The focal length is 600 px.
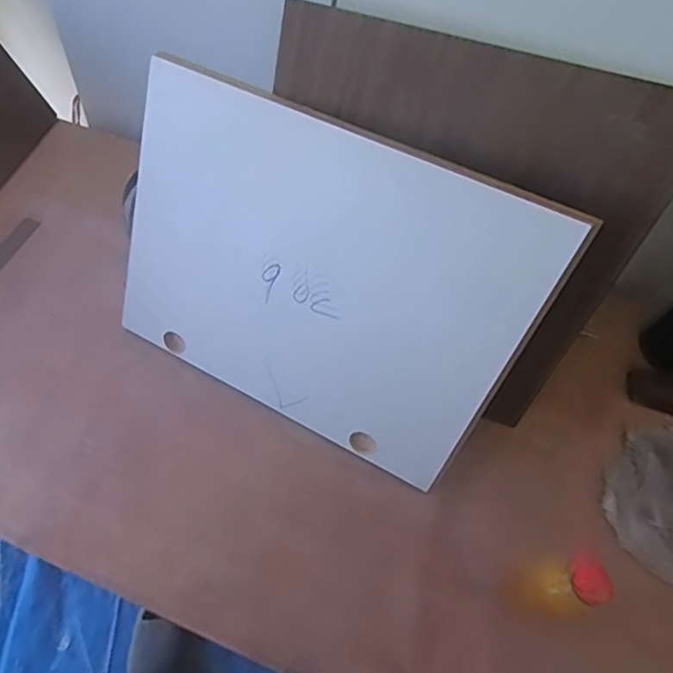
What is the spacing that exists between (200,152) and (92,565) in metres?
0.505

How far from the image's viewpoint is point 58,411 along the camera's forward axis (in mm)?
783

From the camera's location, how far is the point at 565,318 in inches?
25.95

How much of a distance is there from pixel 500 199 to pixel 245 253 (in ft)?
1.027

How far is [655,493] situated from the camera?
81.9 centimetres

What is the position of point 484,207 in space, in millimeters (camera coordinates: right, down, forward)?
(169, -152, 706)

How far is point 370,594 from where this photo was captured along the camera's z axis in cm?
74.1

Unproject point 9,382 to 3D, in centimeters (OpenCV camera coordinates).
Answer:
(-44.6, 6.2, 78.4)

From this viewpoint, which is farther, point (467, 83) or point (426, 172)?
point (426, 172)

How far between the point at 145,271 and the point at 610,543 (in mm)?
651

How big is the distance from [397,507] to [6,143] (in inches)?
33.09

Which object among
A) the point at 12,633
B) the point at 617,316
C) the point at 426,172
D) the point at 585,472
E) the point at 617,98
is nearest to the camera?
the point at 617,98

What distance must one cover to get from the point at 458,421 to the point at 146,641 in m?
0.850

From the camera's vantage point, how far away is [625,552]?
0.800m

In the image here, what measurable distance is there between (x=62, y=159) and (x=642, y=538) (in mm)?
1005

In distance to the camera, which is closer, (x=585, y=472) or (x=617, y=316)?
(x=585, y=472)

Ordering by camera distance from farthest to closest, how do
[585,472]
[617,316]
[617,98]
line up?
[617,316]
[585,472]
[617,98]

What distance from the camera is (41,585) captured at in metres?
1.256

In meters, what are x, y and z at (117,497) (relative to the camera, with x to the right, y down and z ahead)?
(-0.276, 0.198, 0.760)

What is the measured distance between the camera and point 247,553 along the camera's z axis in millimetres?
749

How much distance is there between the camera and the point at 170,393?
2.686 ft

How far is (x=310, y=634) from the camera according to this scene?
28.48 inches

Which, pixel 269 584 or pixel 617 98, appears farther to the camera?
pixel 269 584
